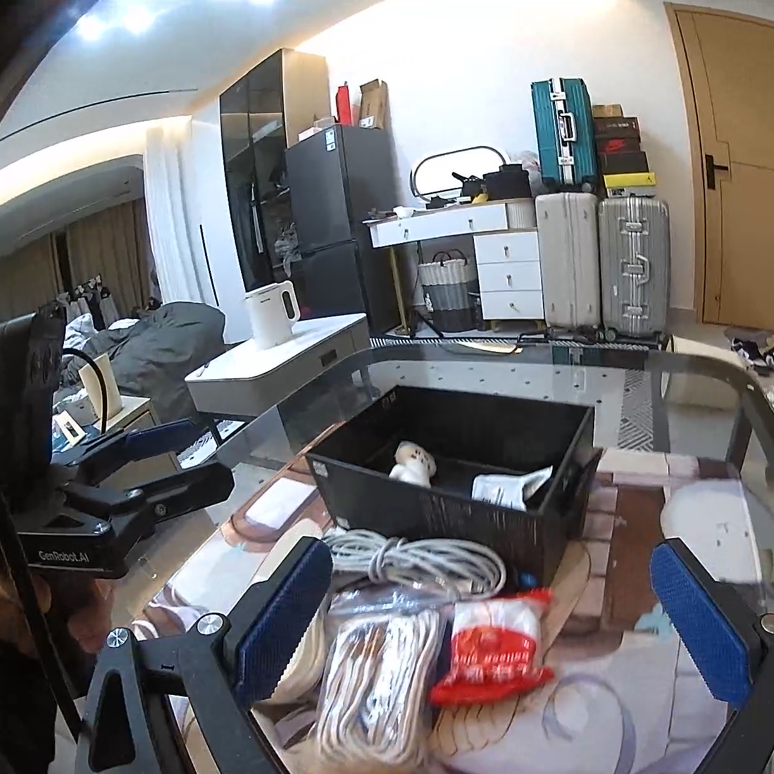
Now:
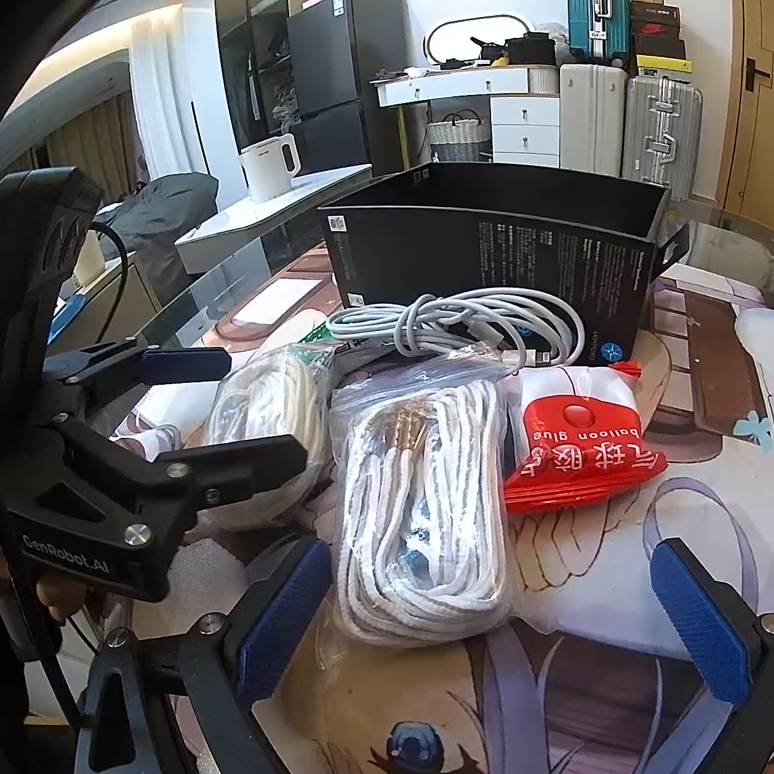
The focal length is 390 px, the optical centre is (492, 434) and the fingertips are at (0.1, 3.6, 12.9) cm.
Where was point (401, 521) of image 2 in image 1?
[360, 703]
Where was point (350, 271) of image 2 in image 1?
[335, 503]
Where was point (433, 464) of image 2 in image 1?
[384, 672]
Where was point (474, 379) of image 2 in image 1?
[425, 608]
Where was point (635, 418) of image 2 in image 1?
[531, 643]
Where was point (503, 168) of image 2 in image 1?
[453, 396]
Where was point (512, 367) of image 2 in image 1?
[451, 599]
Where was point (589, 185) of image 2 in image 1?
[522, 412]
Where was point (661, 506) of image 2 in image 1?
[559, 696]
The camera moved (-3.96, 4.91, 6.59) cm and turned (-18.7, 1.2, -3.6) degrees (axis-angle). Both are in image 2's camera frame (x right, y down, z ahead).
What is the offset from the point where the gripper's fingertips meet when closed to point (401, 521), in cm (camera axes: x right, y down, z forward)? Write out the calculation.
Match in image 1: (360, 703)
Lens distortion: too large to triangulate
Depth by eye ≈ 11.1 cm
Right of the camera ≈ -2.7 cm
Down from the camera ≈ 2.6 cm
Offset = (right, down, depth) - fingertips = (-2.7, 2.6, 11.1) - (0.1, 3.6, 12.9) = (-2.8, -1.0, -1.8) cm
Is that point where the fingertips would close? maybe
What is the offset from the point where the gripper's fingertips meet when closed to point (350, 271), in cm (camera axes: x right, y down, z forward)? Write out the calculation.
Match in image 1: (335, 503)
Lens distortion: too large to triangulate
Depth by eye ≈ 19.9 cm
Right of the camera ≈ -8.2 cm
Down from the camera ≈ -9.3 cm
Offset = (right, down, depth) - fingertips = (-8.2, -9.3, 19.9) - (0.1, 3.6, 12.9) = (-8.3, -12.9, 7.0) cm
Is that point where the fingertips would close? no
